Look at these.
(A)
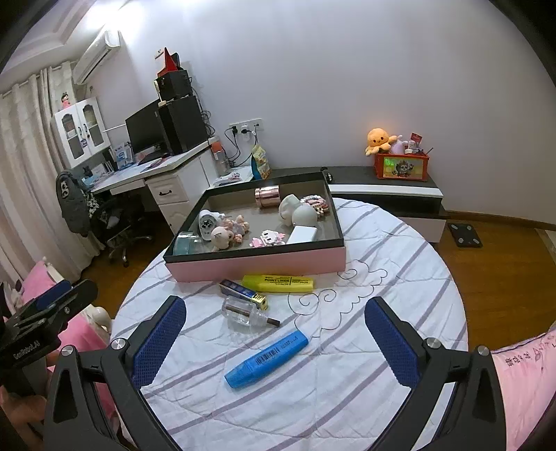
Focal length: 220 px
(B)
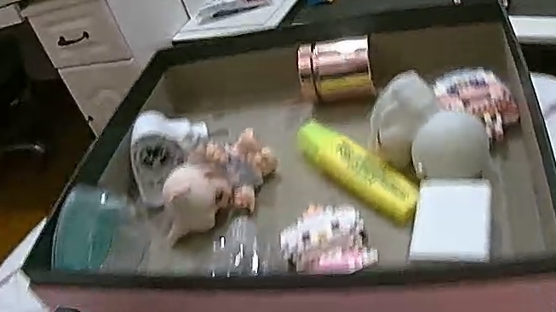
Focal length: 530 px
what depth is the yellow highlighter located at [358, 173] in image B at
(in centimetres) 30.8 cm
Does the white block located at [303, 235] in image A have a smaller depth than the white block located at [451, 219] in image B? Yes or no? No
